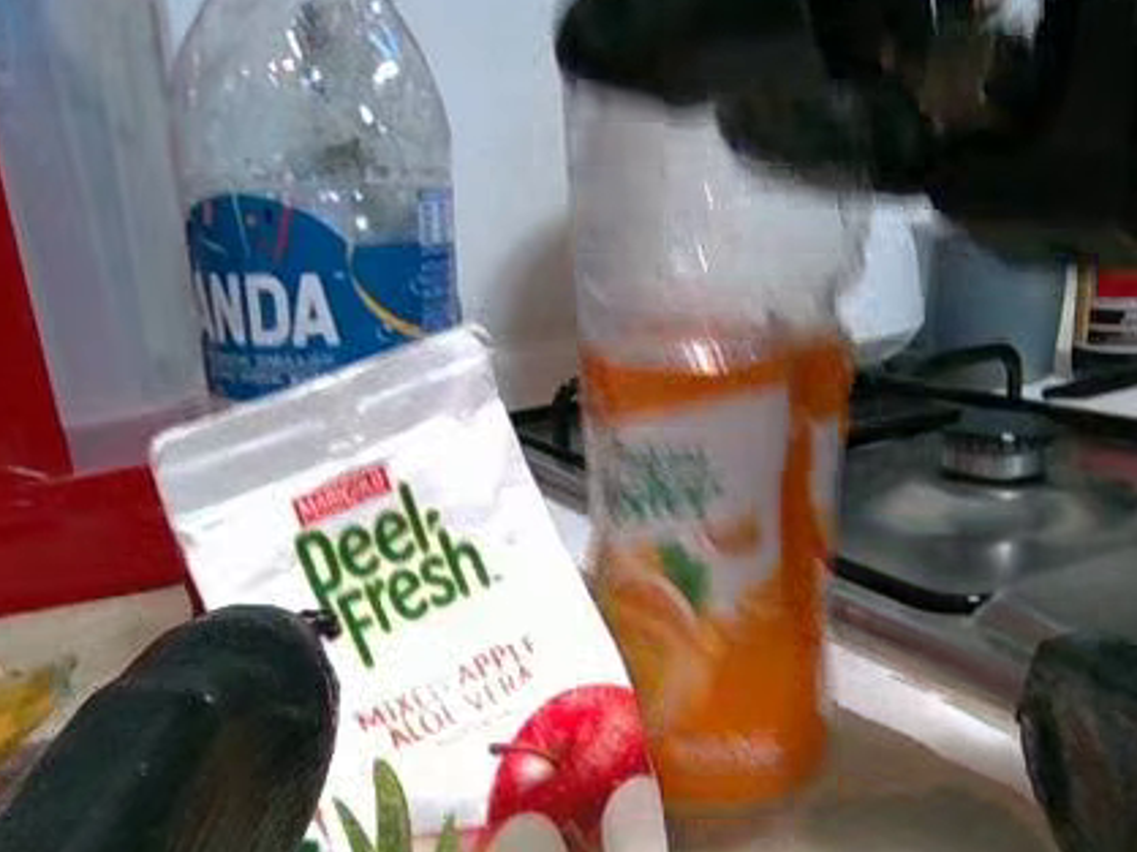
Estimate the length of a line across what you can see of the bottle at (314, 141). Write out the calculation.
Physical size ≈ 5.9 cm
Edges: (176, 159), (446, 125)
Apparent size = √((446 − 176)² + (159 − 125)²) = 272 px
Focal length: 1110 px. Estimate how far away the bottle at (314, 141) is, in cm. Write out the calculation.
Distance = focal length × physical size / apparent size = 1110 × 5.9 / 272 = 24.1 cm
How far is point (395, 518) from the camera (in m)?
0.193
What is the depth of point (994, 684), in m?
0.292
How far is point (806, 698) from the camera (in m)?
0.221
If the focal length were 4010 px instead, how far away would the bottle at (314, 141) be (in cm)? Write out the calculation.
Distance = focal length × physical size / apparent size = 4010 × 5.9 / 272 = 87.0 cm
